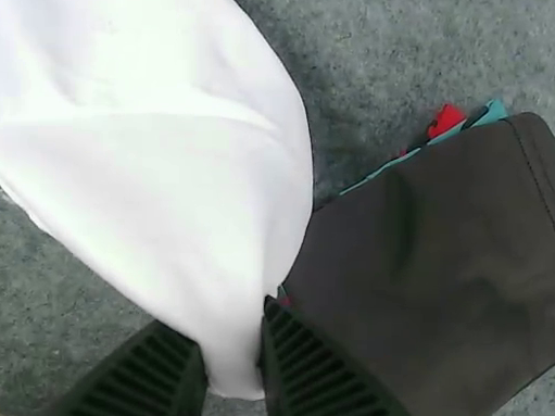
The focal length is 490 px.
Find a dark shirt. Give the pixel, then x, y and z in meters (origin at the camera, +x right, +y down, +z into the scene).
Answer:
(438, 273), at (0.087, 0.036, 0.272)

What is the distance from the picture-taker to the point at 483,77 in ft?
1.090

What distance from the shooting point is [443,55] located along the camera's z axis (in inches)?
12.67

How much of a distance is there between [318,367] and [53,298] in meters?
0.210

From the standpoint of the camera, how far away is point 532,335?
0.286m

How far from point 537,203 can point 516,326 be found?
71 millimetres

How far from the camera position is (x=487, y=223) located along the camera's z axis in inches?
11.08

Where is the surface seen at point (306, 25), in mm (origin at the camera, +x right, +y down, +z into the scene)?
(17, -107, 292)

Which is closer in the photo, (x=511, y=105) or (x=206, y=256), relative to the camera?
(x=206, y=256)

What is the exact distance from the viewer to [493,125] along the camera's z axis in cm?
27.8

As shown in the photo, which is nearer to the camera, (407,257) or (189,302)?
(189,302)

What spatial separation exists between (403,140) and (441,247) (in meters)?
0.080

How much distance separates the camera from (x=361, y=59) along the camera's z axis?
305mm

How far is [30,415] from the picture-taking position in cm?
26.8

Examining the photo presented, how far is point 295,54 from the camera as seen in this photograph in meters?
0.292

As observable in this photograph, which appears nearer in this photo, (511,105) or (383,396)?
(383,396)

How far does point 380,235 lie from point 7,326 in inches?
8.05

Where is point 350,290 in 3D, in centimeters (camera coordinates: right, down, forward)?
(3.7, 4.3, 25.5)
